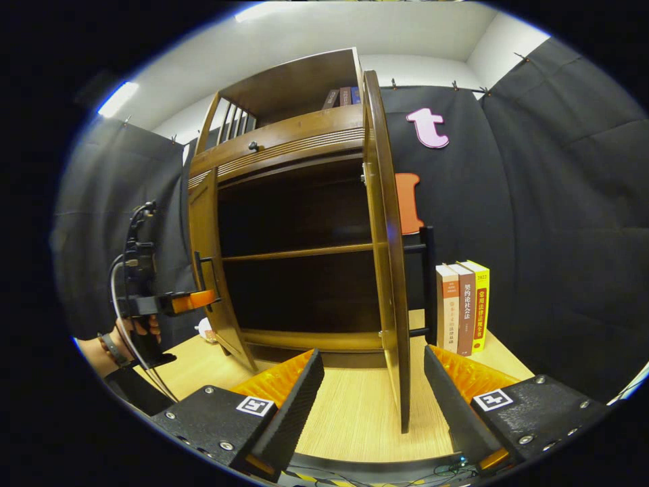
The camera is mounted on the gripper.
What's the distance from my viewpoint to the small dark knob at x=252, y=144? Roughly 478 millimetres.
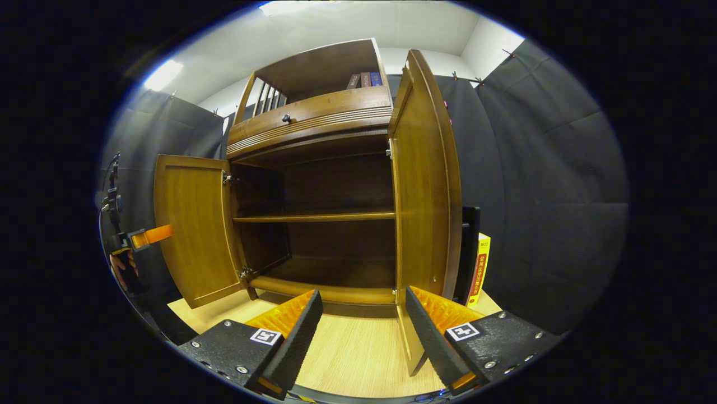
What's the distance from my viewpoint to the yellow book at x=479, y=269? Roughly 401 millimetres.
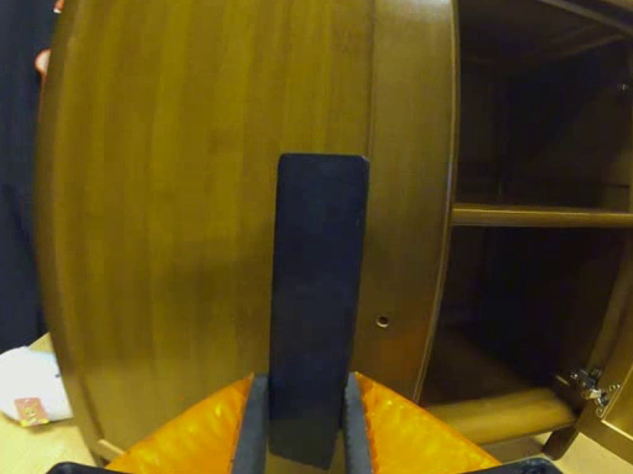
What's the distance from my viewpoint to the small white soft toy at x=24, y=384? Roughly 377 millimetres.
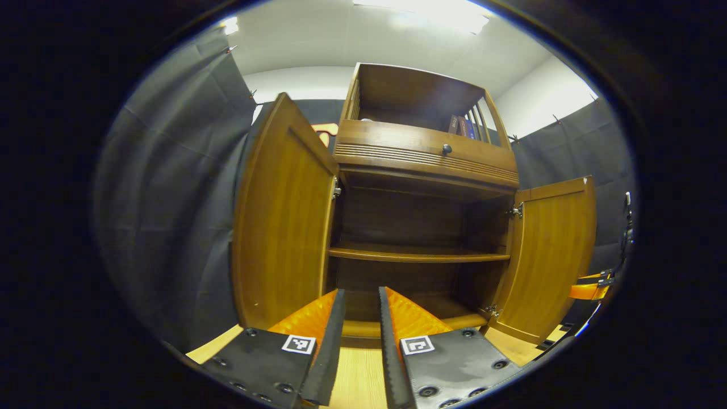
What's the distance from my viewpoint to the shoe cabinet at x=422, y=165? Roughly 421 millimetres.
